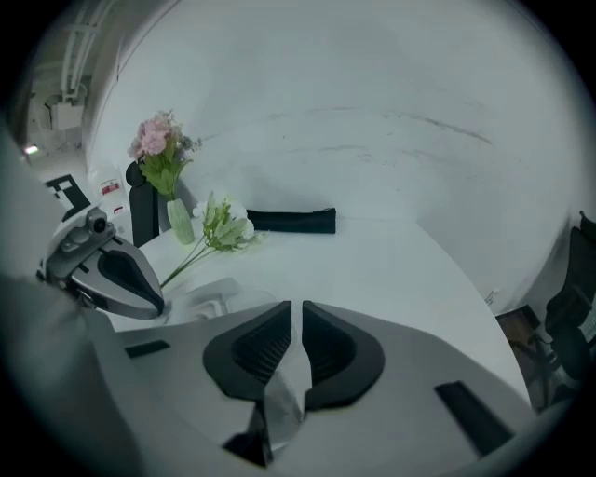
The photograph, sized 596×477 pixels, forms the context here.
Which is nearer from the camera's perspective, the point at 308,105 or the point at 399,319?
the point at 399,319

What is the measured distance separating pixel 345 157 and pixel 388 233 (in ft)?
0.744

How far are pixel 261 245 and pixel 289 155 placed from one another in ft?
0.853

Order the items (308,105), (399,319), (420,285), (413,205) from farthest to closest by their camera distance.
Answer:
(413,205) → (308,105) → (420,285) → (399,319)

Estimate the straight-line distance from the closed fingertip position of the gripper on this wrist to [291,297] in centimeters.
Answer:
9.9

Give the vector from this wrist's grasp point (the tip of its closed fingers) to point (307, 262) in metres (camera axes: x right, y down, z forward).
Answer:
(0.024, -0.002, 0.155)

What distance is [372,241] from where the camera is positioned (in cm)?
29.7

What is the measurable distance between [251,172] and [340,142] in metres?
0.274

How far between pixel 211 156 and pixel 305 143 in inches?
12.94

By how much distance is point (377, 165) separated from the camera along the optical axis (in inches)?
12.67

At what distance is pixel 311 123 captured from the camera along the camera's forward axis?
310mm

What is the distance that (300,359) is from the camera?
0.121 meters

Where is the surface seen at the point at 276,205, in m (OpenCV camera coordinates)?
(-0.073, -0.096, 0.441)

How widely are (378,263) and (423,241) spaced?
0.164 m

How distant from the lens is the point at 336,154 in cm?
33.6

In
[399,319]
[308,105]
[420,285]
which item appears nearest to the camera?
[399,319]

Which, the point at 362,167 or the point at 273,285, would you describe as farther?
the point at 362,167

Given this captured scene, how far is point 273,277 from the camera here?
235 mm

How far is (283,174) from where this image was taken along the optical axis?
0.392 metres

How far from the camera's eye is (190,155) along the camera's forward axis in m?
0.413

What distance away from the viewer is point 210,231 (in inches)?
10.00

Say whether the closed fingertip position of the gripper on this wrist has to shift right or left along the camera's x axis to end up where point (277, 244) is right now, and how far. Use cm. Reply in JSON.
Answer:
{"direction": "left", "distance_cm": 4.3}

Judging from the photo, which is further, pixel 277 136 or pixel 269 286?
pixel 277 136

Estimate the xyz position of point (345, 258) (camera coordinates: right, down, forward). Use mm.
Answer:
(89, 45, 260)

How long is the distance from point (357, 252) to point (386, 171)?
243mm

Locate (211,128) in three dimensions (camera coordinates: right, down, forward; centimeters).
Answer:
(-28.9, -35.6, 35.3)

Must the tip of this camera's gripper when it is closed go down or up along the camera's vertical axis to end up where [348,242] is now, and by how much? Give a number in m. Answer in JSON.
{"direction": "up", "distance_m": 0.036}
